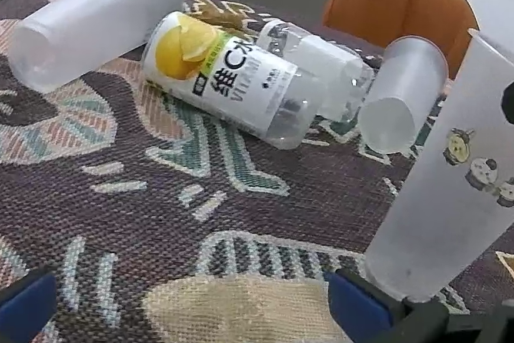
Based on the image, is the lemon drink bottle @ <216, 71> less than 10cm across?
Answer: Yes.
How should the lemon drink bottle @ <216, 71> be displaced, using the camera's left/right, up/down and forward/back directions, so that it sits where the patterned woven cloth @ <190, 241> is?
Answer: 1.7cm left, 10.4cm down, 6.4cm back.
